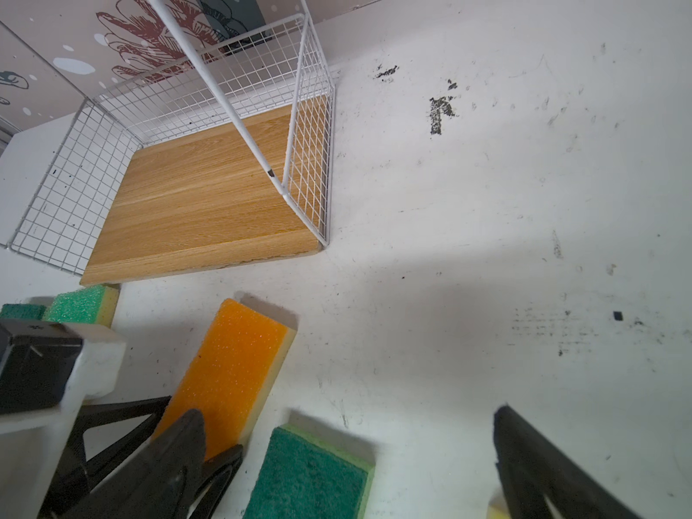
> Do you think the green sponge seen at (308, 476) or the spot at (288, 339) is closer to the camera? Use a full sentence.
From the camera's viewpoint, the closer of the green sponge seen at (308, 476) and the spot at (288, 339) is the green sponge seen at (308, 476).
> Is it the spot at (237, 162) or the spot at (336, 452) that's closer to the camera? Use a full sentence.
The spot at (237, 162) and the spot at (336, 452) differ in depth, and the closer of them is the spot at (336, 452).
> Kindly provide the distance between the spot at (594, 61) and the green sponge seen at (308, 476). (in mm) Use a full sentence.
Going straight from the spot at (594, 61) to the green sponge seen at (308, 476) covers 392 mm.
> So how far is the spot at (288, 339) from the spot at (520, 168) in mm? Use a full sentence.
The estimated distance from the spot at (520, 168) to the spot at (288, 339) is 231 mm.
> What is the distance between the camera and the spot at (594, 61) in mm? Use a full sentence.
Measured from the camera, the spot at (594, 61) is 257 mm away.
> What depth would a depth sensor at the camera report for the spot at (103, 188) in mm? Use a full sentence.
Looking through the camera, the spot at (103, 188) is about 425 mm away.
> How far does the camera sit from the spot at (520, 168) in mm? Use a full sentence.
Looking through the camera, the spot at (520, 168) is about 241 mm away.
